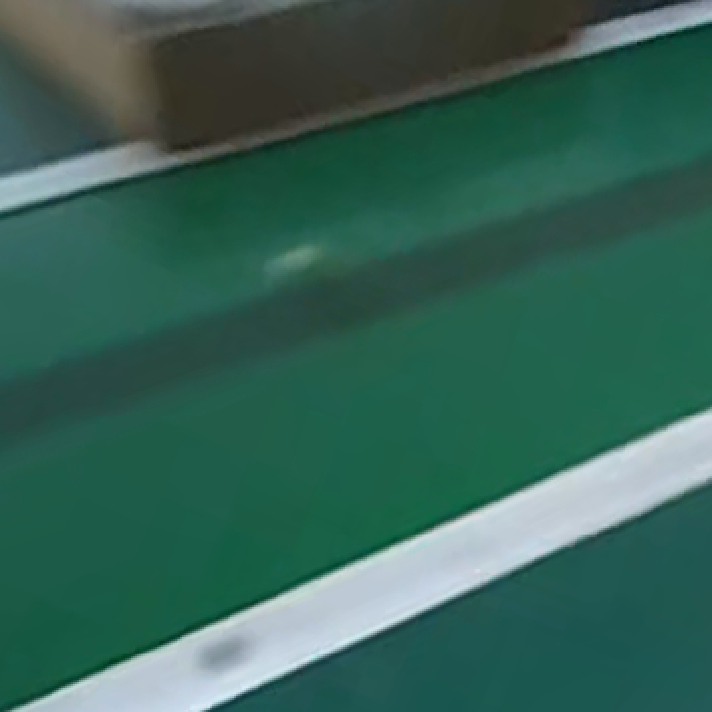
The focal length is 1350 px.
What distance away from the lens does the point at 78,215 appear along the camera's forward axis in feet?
2.996

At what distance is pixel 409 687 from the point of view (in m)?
0.543

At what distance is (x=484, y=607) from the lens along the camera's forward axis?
0.562 m

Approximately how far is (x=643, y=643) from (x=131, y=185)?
1.660 feet

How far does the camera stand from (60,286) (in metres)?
0.928

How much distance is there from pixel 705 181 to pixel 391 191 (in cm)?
28.0

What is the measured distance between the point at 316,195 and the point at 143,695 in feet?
1.754

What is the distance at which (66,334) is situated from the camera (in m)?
0.947

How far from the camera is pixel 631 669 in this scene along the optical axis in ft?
1.861

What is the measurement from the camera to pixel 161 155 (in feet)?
3.054

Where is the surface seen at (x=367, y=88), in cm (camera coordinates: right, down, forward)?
(1.0, -18.9, 98.1)

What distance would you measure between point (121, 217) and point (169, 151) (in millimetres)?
54

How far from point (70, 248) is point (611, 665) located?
50.6 cm

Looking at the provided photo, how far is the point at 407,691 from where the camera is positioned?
0.543m

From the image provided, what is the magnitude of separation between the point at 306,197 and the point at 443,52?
0.143m

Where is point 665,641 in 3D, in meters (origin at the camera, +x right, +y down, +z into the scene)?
(0.134, 0.124, 0.571)

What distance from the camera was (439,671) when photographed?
1.799 ft

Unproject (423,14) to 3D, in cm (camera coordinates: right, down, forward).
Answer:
(4.9, -23.9, 96.9)
